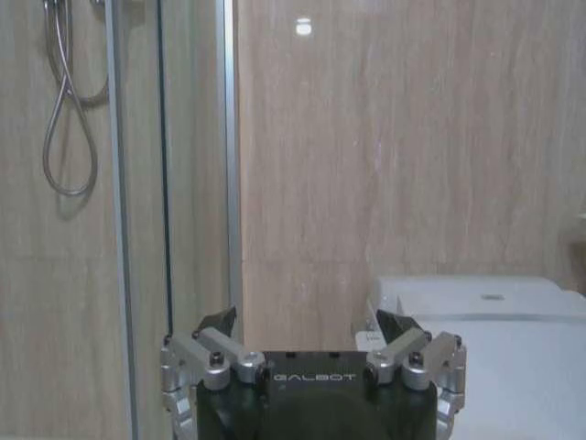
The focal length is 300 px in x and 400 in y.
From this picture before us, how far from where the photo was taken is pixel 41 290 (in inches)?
35.02

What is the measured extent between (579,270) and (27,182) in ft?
5.227

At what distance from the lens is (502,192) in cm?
82.7

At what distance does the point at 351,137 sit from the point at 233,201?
1.186 feet

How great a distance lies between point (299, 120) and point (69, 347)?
0.870 metres

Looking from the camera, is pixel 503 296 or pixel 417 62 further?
pixel 417 62

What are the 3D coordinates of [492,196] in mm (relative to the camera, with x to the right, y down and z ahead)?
(560, -60, 830)

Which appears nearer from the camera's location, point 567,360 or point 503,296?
point 567,360

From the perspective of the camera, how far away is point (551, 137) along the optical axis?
80.7 centimetres

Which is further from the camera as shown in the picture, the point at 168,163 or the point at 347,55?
the point at 347,55

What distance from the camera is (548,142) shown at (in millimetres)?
808

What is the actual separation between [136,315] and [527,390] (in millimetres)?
582

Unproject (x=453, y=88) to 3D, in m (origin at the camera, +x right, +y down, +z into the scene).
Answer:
(0.447, -0.287, 0.824)

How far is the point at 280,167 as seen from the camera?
854 millimetres

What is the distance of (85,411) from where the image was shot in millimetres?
912

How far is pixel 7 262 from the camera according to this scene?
0.886 metres

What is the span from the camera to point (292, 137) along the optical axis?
2.792ft

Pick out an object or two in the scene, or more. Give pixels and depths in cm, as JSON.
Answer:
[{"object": "lid", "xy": [513, 368], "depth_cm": 47.1}]
